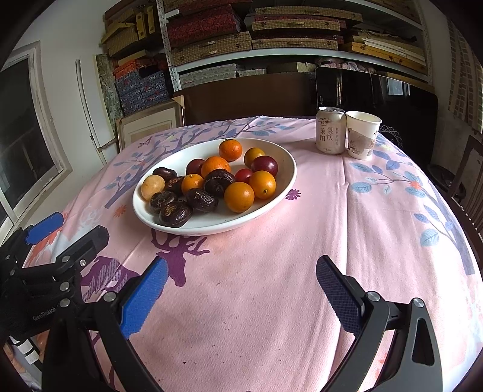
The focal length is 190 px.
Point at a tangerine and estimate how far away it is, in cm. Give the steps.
Position in the image: (238, 196)
Opposite edges: (228, 207), (250, 186)
Apparent size = √((250 − 228)² + (207 − 186)²) = 30 px
Actual size ≈ 3.6 cm
Distance from the camera = focal length × actual size ÷ apparent size = 190 × 3.6 ÷ 30 = 22.8 cm
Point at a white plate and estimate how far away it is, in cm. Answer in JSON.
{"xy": [215, 226], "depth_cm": 18.2}
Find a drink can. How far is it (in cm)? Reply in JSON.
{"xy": [331, 120], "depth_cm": 29.2}
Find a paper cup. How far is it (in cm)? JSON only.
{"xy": [363, 125], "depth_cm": 25.5}
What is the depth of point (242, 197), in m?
0.216
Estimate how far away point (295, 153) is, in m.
0.355
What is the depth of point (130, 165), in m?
0.446
